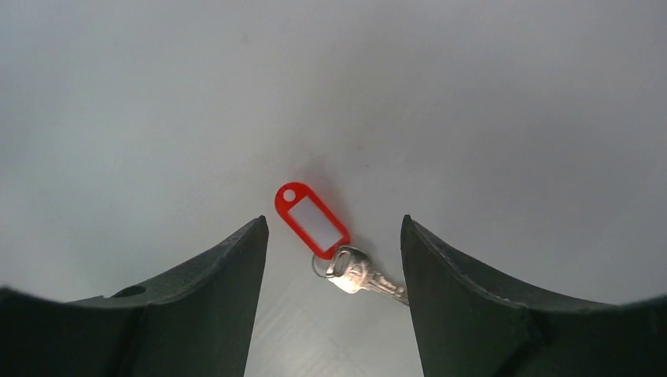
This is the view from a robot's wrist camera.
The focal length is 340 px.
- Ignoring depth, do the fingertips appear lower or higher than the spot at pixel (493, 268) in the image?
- Higher
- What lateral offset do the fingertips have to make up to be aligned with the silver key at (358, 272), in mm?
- Right 13 mm
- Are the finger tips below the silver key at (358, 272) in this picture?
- No
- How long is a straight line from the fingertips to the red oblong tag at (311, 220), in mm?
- About 35 mm
